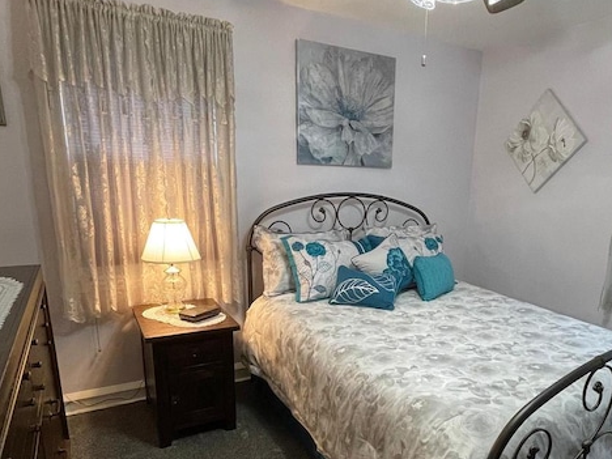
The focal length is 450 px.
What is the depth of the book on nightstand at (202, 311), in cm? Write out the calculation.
Edge pixels: (179, 319), (220, 305)
Physical size ≈ 23.9 cm
Size in the image = √((220 − 179)² + (319 − 305)²) = 43 px
Depth = focal length × physical size / size in the image = 450 × 23.9 / 43 = 250.1 cm
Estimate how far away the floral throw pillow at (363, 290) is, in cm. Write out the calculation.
Edge pixels: (335, 283), (397, 295)
Physical size ≈ 37.1 cm
Size in the image = √((397 − 335)² + (295 − 283)²) = 63 px
Depth = focal length × physical size / size in the image = 450 × 37.1 / 63 = 265.0 cm
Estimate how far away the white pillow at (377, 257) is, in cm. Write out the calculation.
Edge pixels: (359, 270), (397, 244)
Physical size ≈ 29.7 cm
Size in the image = √((397 − 359)² + (270 − 244)²) = 46 px
Depth = focal length × physical size / size in the image = 450 × 29.7 / 46 = 290.5 cm
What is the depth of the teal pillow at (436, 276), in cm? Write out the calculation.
Edge pixels: (430, 255), (437, 298)
Physical size ≈ 28.7 cm
Size in the image = √((437 − 430)² + (298 − 255)²) = 44 px
Depth = focal length × physical size / size in the image = 450 × 28.7 / 44 = 293.5 cm
